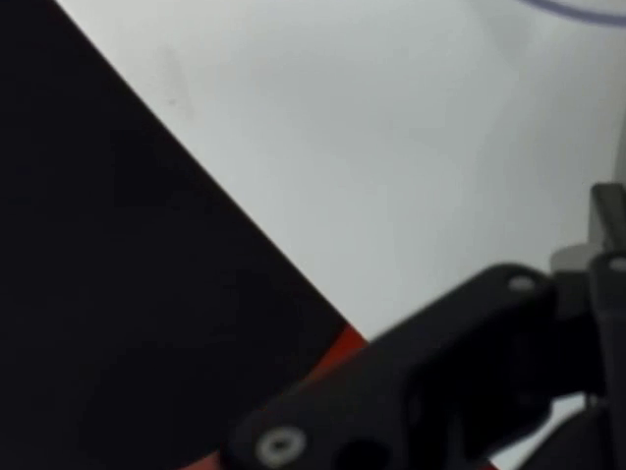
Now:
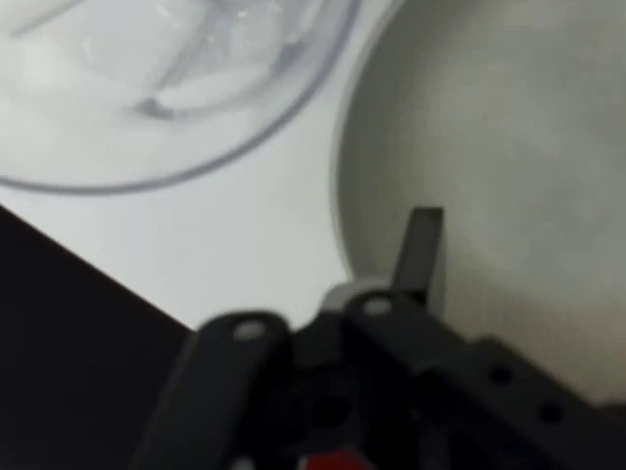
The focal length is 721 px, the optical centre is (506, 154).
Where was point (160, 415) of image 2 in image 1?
on the gripper
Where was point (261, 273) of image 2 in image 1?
[410, 240]
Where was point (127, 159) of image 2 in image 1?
[305, 90]
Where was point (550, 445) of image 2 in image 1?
on the gripper
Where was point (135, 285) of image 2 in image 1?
[272, 233]
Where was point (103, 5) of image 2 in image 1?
out of view
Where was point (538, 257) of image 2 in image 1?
out of view
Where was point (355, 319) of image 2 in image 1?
on the gripper
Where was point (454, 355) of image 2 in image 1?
on the gripper
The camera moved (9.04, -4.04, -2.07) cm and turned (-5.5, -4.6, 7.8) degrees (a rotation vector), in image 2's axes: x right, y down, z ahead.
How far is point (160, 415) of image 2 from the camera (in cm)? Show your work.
Same point in image 1: it moves with the camera, so can't triangulate
Depth by eye ≈ 9.0 cm
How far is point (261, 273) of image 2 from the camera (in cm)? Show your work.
Same point in image 1: (410, 240)
Lens distortion: small
Corrected for the turn = (410, 240) rotated by (5.5, 4.6, -7.8) degrees = (476, 178)
Disparity in x = 476 - 261 = 215 px
Pixels from centre = 476 - 506 = -30 px
Depth = (focal length * move right - pixels from centre * move ahead) / disparity = (721 * 9.04 - (-30) * (-2.07)) / 215 = (6517.84 - 62.1) / 215 = 6455.74 / 215 = 30.0 cm
